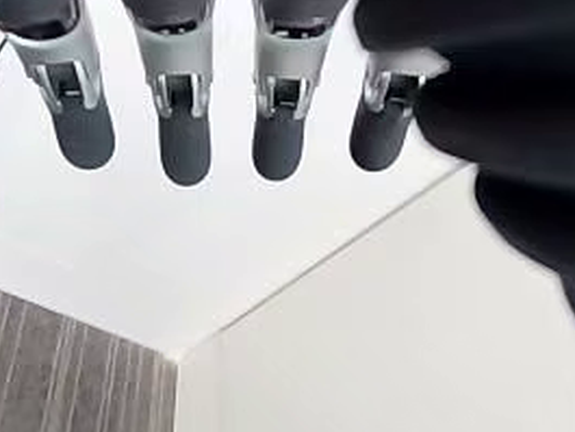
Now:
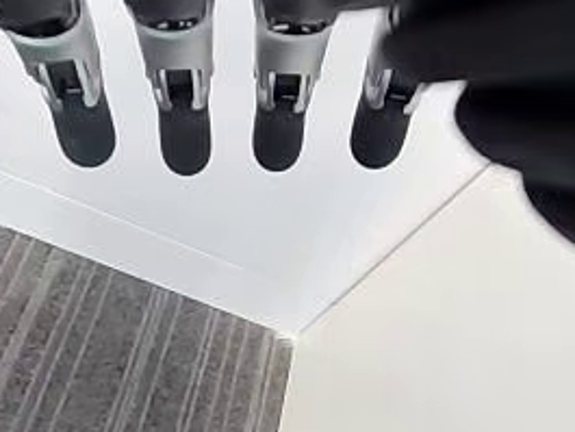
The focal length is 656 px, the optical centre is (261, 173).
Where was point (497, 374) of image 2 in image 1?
[412, 362]
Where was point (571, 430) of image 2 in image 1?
[475, 389]
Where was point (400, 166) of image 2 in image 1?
[313, 218]
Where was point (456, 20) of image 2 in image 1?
on the gripper
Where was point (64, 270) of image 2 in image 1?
out of view
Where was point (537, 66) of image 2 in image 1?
on the gripper
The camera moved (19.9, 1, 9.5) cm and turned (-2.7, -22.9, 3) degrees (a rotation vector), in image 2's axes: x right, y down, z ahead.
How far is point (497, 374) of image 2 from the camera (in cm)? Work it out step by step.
In image 1: (412, 362)
Lens distortion: small
Without the rotation = (412, 362) rotated by (2.7, 22.9, -3) degrees = (742, 346)
Disparity in x = 742 − 497 = 245 px
Pixels from centre = 742 − 261 = 481 px
Depth = (focal length × move right − pixels from centre × move ahead) / disparity = (656 × 19.9 − 481 × 9.5) / 245 = (13054.4 − 4569.5) / 245 = 8484.9 / 245 = 34.6 cm
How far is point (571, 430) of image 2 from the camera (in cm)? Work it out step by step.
In image 1: (475, 389)
Lens distortion: small
Without the rotation = (475, 389) rotated by (2.7, 22.9, -3) degrees = (838, 384)
Disparity in x = 838 − 571 = 267 px
Pixels from centre = 838 − 261 = 577 px
Depth = (focal length × move right − pixels from centre × move ahead) / disparity = (656 × 19.9 − 577 × 9.5) / 267 = (13054.4 − 5481.5) / 267 = 7572.9 / 267 = 28.4 cm
